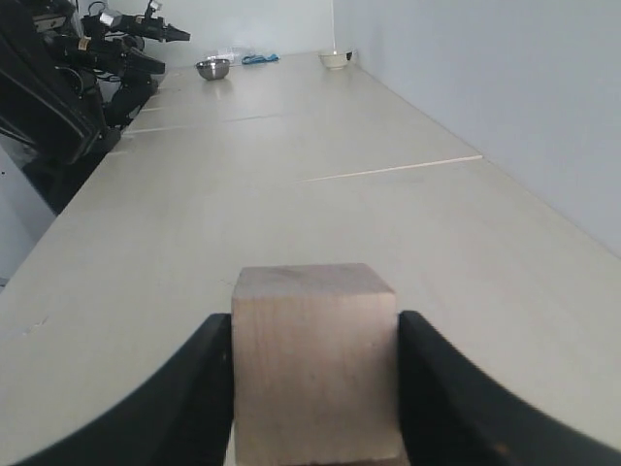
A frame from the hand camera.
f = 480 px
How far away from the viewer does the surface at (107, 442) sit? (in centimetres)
About 6.5 centimetres.
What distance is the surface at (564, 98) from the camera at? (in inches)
22.5 inches from the camera.
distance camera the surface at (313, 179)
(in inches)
Depth: 31.0 inches.
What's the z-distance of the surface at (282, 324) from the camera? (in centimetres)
Its depth is about 10.6 centimetres.
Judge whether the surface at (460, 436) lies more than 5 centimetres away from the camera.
Yep
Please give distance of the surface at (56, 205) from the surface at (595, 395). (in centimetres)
Approximately 130.7 centimetres.
